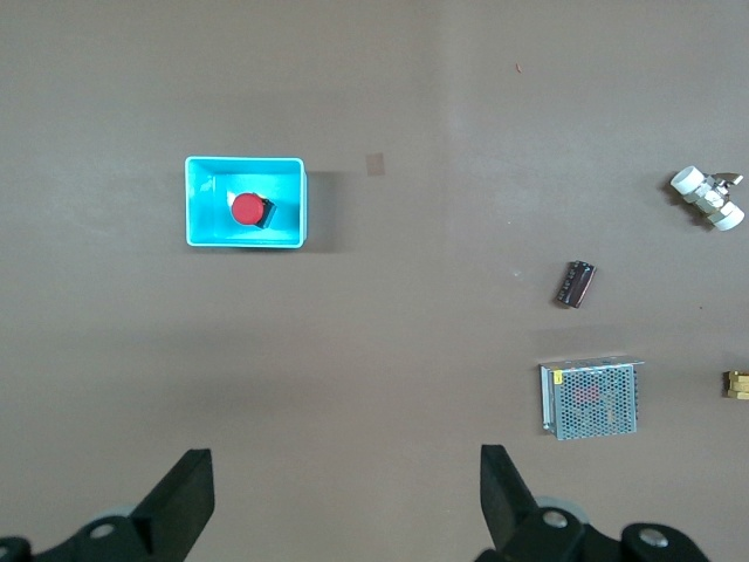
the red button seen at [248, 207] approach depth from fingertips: 39.2 centimeters
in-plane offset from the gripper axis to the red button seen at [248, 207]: Left 14.6 centimeters and up 12.2 centimeters
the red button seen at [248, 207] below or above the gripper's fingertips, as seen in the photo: Above
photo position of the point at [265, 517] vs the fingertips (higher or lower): Lower
